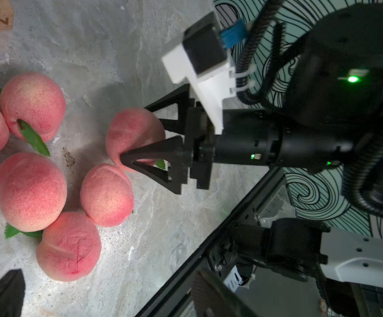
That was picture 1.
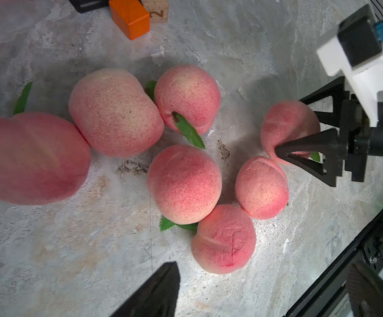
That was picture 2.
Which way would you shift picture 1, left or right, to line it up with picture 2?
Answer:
right
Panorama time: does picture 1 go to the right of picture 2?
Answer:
yes
